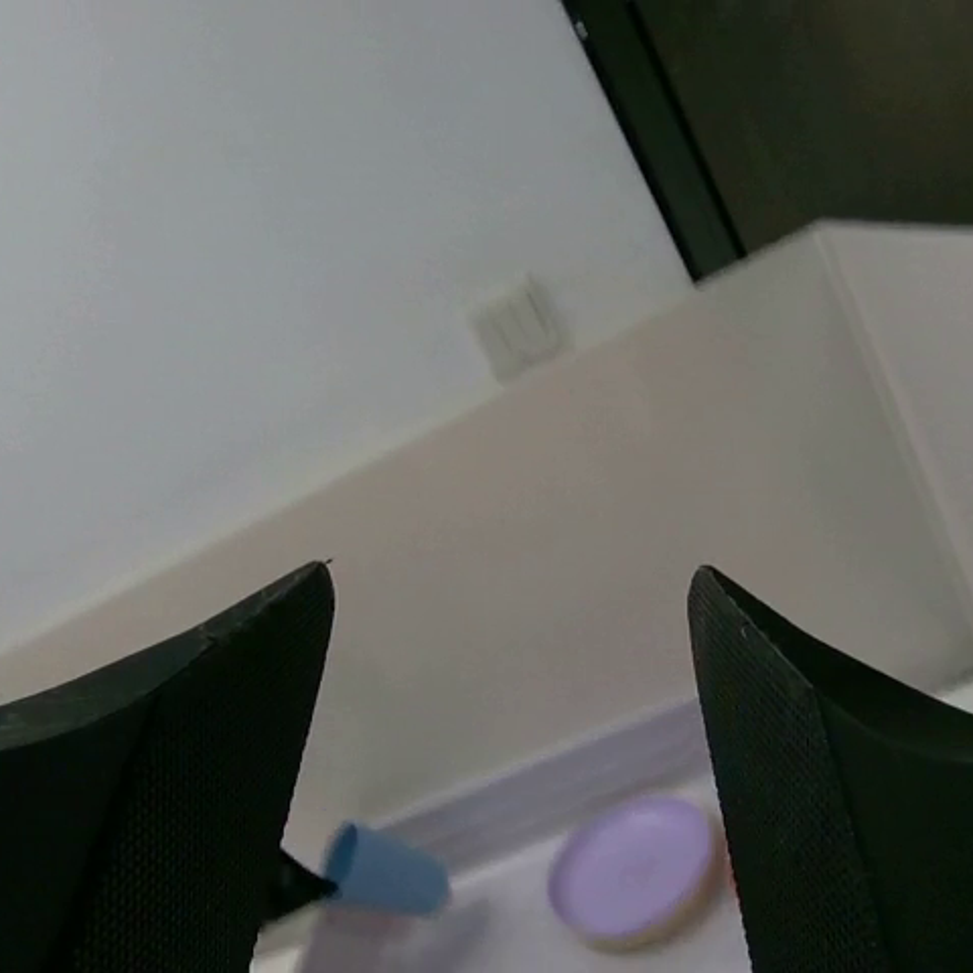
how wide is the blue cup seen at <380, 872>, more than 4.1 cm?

yes

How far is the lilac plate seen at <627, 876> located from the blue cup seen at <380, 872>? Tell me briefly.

Roughly 27.5 cm.

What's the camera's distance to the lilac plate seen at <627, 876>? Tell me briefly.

About 88.3 cm.

